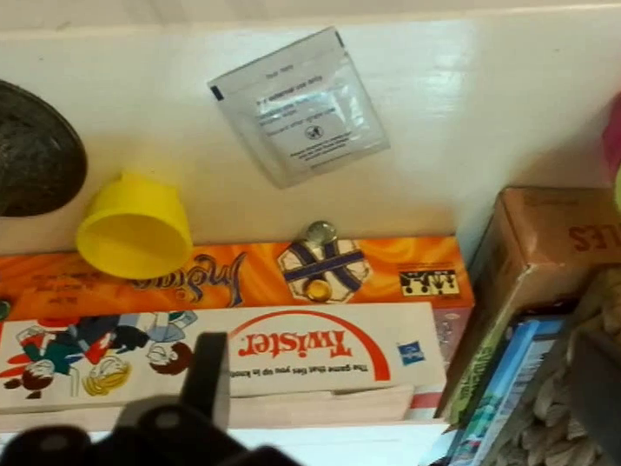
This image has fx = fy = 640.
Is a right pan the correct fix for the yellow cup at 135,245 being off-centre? no
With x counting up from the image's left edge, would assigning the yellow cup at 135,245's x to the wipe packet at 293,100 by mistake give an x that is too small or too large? too small
